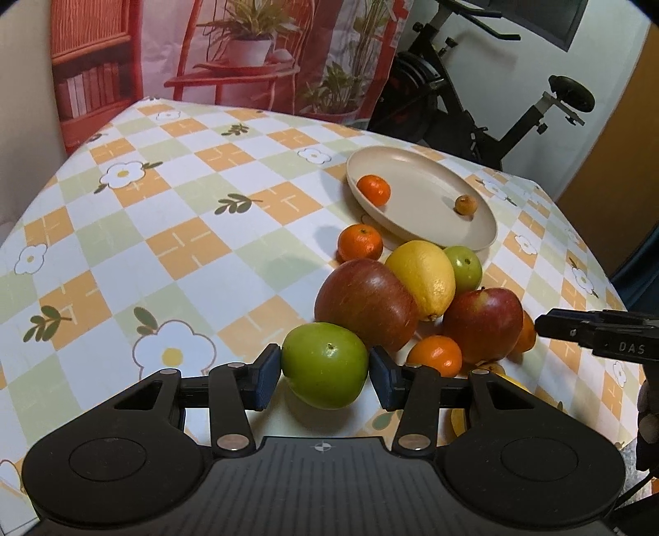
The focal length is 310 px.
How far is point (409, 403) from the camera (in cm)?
7.9
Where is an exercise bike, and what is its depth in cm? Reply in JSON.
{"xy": [461, 127], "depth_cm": 105.3}
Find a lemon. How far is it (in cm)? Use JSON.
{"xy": [422, 278], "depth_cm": 21.1}
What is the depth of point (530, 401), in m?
0.068
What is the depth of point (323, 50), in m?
0.843
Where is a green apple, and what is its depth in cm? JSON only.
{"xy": [325, 365], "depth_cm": 13.5}
